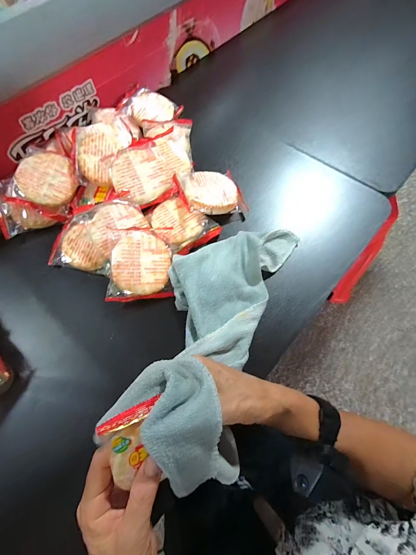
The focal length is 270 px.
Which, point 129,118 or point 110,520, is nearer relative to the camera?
point 110,520

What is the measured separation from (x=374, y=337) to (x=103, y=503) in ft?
3.68

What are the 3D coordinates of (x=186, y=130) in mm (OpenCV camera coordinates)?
(-38, -258, 478)

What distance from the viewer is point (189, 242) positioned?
0.39 metres

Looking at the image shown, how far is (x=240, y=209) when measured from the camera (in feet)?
1.38

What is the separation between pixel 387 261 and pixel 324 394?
66.3cm

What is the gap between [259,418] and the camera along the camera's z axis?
0.823 feet

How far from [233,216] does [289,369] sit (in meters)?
0.79

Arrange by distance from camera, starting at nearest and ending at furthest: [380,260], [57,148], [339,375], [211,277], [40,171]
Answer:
[211,277] < [40,171] < [57,148] < [339,375] < [380,260]

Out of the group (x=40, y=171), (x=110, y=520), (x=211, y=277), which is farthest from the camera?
(x=40, y=171)

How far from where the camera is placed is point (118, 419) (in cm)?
20.9

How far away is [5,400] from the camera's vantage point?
0.31 meters

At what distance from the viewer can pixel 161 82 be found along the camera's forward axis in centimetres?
56.7

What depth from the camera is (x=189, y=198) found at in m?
0.39

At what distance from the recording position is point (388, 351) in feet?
3.40

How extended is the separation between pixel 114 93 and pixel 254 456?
69.1 cm

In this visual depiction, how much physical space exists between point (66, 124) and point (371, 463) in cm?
64.8

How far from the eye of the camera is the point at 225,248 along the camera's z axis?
1.223ft

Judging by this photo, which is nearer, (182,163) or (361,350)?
(182,163)

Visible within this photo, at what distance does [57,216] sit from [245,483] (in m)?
0.49

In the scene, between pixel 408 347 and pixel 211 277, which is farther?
pixel 408 347

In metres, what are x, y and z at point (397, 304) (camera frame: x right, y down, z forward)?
(0.781, 0.112, 1.123)

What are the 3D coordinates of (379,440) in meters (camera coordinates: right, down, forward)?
(0.181, 0.172, 0.288)
